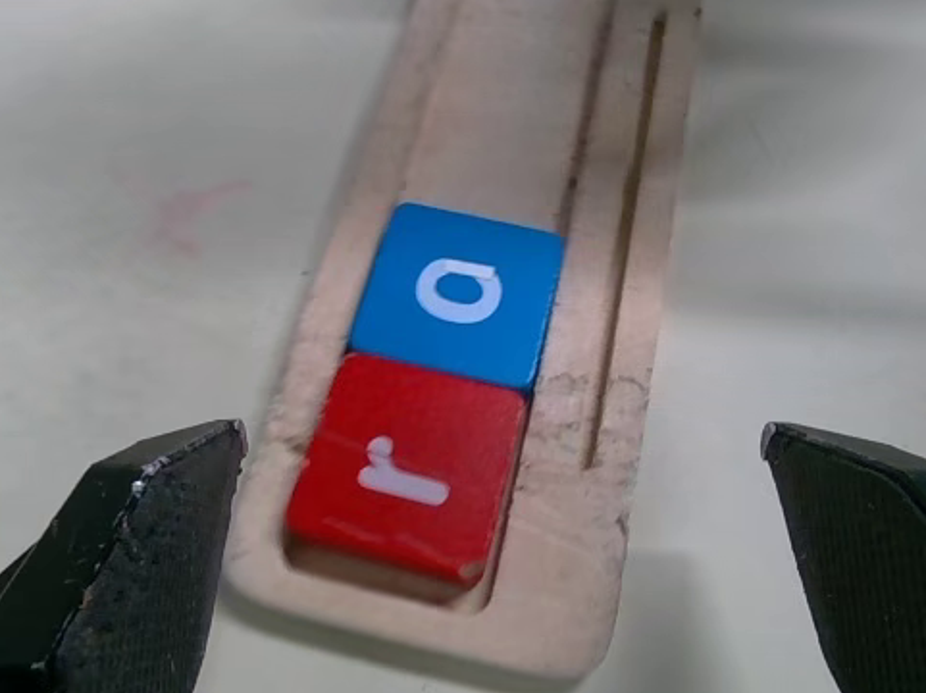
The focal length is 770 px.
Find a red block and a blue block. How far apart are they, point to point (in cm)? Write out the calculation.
Red block: pixel (409, 466), depth ≈ 12.8 cm
Blue block: pixel (461, 289), depth ≈ 14.8 cm
Difference in the image plane ≈ 3.4 cm
Depth difference = 14.8 - 12.8 = 2.0 cm
Distance = sqrt(difference in the image plane^2 + depth difference^2) = sqrt(3.4^2 + 2.0^2) = 3.9 cm
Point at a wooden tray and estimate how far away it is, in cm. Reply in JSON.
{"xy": [534, 102], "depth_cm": 17.8}
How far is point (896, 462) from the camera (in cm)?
8.0
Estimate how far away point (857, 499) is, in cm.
8.3
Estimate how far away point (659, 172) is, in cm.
17.1
